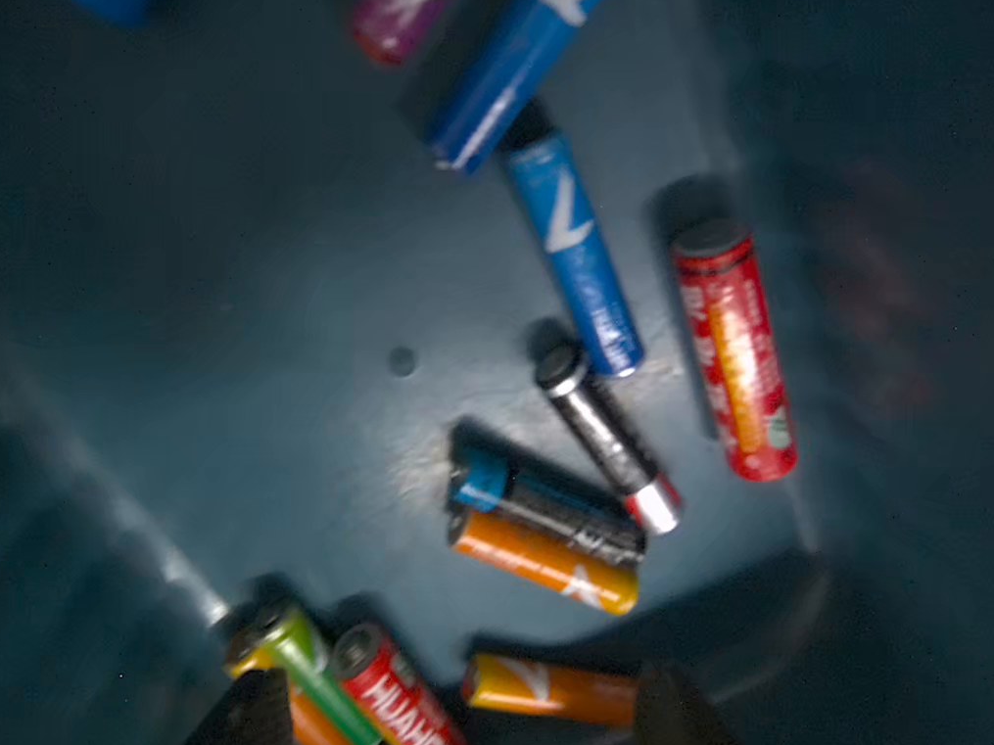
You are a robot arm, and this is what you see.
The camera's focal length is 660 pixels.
(1) Relative to my fingertips, how far to the side is the green battery at (279, 629)? Use a full sentence.
Solution: To line the gripper up with the green battery at (279, 629), it needs to move 42 millimetres left.
(2) Quick check: fingertips to the green battery at (279, 629), along the approach axis, how far? Use a full sentence.
Solution: Along the gripper's pointing direction, the green battery at (279, 629) lies ahead of the fingertips by 38 millimetres.
